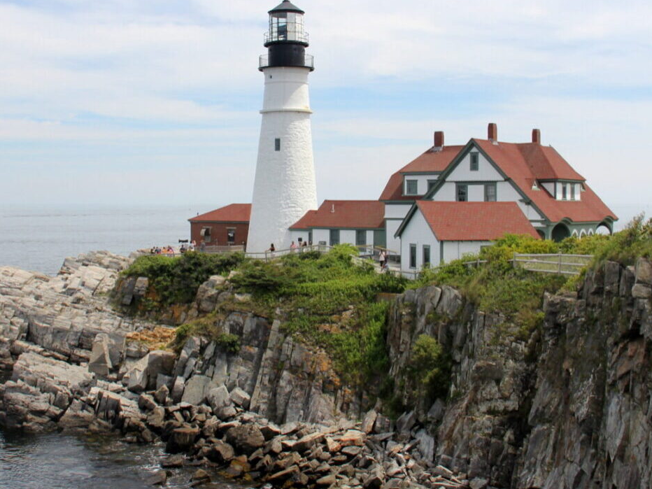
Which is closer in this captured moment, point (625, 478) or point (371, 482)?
point (625, 478)

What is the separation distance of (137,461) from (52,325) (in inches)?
600

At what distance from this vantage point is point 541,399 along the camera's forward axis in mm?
26971

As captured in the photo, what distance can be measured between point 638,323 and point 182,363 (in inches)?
766

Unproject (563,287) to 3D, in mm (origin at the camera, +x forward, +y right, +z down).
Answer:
(28563, 6749, 1237)

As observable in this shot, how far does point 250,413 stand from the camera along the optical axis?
1367 inches

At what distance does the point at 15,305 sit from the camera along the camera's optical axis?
46628 millimetres

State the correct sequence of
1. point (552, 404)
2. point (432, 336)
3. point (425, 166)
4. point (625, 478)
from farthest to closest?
point (425, 166) > point (432, 336) > point (552, 404) > point (625, 478)

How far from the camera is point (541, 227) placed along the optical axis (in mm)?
44815

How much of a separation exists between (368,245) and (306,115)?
7.48 metres

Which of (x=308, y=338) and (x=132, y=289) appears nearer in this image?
(x=308, y=338)

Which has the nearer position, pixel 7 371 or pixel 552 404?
pixel 552 404

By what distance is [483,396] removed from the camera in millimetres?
28970

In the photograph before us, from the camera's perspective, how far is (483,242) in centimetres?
3967

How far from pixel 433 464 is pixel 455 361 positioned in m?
3.90

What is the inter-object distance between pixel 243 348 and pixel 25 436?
28.1ft

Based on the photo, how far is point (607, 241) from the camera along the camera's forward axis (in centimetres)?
2949

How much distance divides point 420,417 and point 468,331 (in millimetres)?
3117

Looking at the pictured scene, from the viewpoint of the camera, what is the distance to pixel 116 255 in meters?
62.5

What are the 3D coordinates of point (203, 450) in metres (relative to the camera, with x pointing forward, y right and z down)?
(31.18, -3.88, 6.49)

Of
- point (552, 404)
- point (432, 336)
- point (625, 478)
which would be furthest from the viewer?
point (432, 336)

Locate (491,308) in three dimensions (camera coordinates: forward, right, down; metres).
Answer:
(30.80, 5.08, 1.98)

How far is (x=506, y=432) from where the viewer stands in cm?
2789
